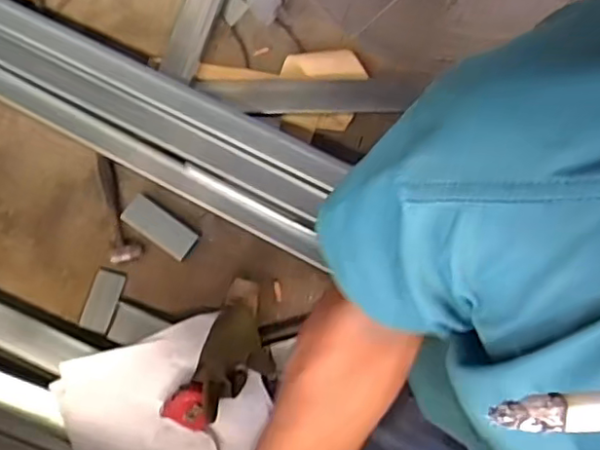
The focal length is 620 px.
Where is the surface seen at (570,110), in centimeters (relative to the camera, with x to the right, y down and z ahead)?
(9.4, -4.0, 21.6)

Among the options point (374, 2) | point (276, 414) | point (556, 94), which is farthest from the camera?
point (374, 2)

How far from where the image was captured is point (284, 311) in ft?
3.40

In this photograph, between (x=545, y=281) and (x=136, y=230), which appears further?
(x=136, y=230)

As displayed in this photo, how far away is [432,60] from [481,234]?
2.845ft

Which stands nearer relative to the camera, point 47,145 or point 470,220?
point 470,220

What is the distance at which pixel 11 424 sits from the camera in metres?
0.94

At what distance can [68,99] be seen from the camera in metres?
1.04

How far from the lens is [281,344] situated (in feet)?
3.36

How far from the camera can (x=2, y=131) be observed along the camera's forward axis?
3.489 feet

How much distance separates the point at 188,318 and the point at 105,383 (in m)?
0.16

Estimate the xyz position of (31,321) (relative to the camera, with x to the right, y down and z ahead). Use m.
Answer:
(-0.433, 0.157, 1.004)

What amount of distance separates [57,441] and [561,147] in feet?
3.06

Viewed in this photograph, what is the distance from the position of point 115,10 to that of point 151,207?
1.265 ft

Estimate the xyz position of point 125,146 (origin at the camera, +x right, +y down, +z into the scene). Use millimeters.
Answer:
(-296, -133, 1053)

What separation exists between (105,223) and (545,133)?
92.9cm

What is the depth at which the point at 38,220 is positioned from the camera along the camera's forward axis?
106.3 centimetres

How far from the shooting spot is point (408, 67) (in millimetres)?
1068

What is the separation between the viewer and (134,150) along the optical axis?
1052mm

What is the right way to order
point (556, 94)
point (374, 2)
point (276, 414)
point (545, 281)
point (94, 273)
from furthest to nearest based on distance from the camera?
point (94, 273)
point (374, 2)
point (276, 414)
point (545, 281)
point (556, 94)

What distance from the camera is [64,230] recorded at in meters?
1.06

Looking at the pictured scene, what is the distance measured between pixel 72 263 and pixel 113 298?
0.10 meters
